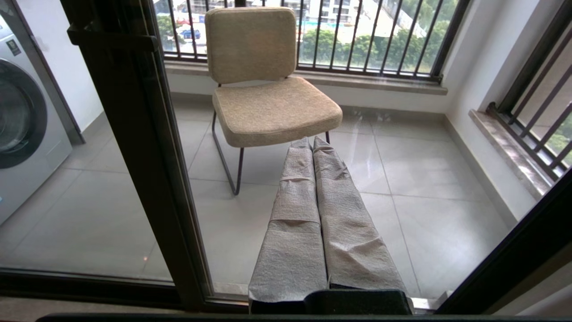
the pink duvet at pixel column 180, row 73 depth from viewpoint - Not in this picture.
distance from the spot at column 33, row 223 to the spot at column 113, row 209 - 0.3 meters.
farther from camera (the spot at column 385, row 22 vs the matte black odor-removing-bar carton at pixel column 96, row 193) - Not in this picture.
